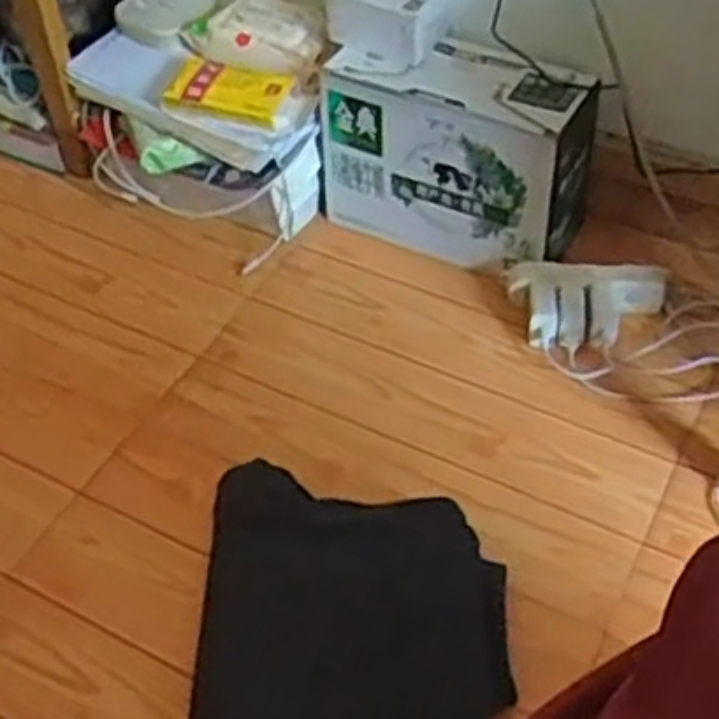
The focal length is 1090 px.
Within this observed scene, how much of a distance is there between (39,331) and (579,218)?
60.9 cm

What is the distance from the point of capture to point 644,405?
3.631 feet

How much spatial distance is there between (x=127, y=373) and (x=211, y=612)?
0.32 meters

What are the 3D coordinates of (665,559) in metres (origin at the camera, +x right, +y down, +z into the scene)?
(0.275, 0.179, 0.987)

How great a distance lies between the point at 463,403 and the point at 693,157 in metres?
0.37

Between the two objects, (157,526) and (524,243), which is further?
(524,243)

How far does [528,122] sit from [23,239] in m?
0.61

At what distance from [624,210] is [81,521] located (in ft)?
2.21

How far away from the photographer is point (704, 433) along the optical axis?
1.08 metres

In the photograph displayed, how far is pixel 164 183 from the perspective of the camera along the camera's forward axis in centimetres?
124.8

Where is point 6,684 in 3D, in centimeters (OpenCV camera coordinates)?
(-29.1, 26.6, 93.0)

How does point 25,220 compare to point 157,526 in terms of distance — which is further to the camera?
point 25,220

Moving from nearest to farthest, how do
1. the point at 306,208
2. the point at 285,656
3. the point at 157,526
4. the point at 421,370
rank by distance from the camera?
1. the point at 285,656
2. the point at 157,526
3. the point at 421,370
4. the point at 306,208

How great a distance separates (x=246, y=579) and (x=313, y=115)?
51.8 cm

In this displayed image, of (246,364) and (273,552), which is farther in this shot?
(246,364)

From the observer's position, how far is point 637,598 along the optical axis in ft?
3.15

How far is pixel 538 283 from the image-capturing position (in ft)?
3.80

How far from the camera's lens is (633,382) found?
3.672 feet

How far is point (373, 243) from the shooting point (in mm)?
1265

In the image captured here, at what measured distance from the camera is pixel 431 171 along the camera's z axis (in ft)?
3.82

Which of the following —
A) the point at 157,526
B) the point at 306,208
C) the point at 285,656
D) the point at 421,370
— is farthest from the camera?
the point at 306,208

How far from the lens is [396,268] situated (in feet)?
4.10

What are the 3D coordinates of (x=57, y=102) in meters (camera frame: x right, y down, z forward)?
(-0.358, -0.304, 1.274)
